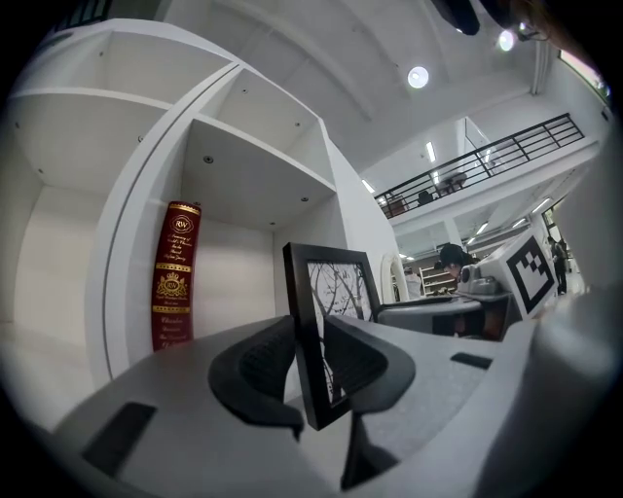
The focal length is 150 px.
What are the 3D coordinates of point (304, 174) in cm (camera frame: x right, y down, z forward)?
(-1.1, -12.0, 22.8)

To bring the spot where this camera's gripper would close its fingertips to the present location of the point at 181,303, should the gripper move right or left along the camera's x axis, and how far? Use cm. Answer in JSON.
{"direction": "left", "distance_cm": 15.5}

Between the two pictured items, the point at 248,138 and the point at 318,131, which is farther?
the point at 318,131

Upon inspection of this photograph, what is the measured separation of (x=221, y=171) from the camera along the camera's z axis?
0.192 metres

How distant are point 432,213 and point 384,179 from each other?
2138 mm

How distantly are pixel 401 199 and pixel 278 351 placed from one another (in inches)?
169.61

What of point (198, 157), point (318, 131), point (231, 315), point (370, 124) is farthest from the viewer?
point (370, 124)

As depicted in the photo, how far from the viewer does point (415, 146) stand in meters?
3.264

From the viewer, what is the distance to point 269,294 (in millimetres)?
373

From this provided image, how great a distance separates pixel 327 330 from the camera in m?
0.097

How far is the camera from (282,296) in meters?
0.357

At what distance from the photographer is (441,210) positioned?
2.538 m

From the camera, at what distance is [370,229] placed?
1.112 meters

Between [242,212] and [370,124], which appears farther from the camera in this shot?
[370,124]

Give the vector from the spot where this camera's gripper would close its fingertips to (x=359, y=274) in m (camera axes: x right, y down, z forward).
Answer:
(0.043, -0.024, 0.039)

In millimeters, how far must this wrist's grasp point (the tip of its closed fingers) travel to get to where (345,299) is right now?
31

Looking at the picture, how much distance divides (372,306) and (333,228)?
0.164 metres

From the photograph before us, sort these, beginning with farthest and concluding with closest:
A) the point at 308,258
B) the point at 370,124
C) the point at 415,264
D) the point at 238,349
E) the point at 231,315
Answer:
the point at 415,264 → the point at 370,124 → the point at 231,315 → the point at 308,258 → the point at 238,349

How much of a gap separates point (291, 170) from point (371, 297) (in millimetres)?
212

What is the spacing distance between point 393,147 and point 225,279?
5.061 m

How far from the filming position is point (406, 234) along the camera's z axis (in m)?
3.152

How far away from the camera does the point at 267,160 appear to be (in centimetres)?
19.2

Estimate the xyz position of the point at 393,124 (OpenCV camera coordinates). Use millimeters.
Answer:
(2262, -3340, 3011)

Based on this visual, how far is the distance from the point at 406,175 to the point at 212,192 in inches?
211.96

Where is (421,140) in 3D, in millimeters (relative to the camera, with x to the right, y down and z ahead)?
(3178, -3079, 3094)

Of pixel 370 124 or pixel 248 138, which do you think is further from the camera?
pixel 370 124

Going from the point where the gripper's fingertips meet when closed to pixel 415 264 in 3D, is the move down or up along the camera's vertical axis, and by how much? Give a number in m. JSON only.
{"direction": "down", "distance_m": 0.503}
